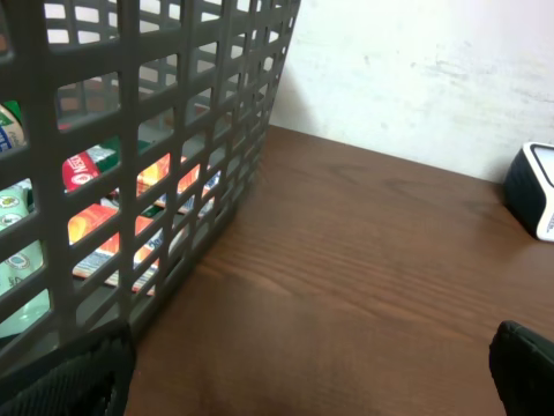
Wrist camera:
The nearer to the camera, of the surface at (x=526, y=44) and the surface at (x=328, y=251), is the surface at (x=328, y=251).
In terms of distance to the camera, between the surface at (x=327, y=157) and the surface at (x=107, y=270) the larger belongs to the surface at (x=327, y=157).
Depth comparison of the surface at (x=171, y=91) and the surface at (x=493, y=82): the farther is the surface at (x=493, y=82).
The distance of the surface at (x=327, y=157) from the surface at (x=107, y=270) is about 40.7 cm.
